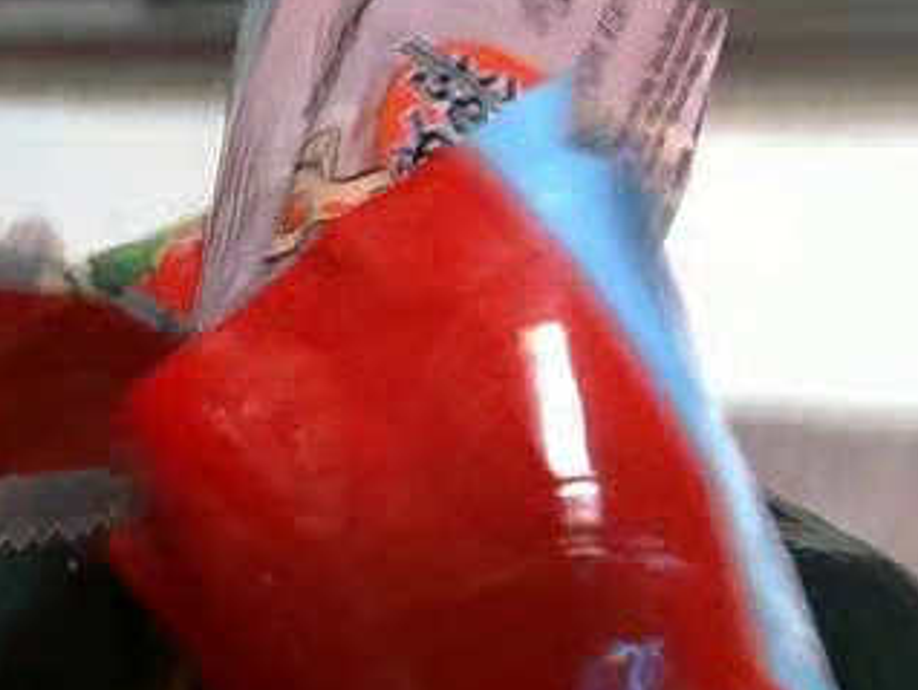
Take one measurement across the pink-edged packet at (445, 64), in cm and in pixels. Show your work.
True span ≈ 4.1 cm
Edges: (226, 121), (699, 0)
Span in the image = √((699 − 226)² + (121 − 0)²) = 488 px
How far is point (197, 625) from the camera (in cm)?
6.4
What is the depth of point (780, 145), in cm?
17.2
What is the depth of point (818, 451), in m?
0.15
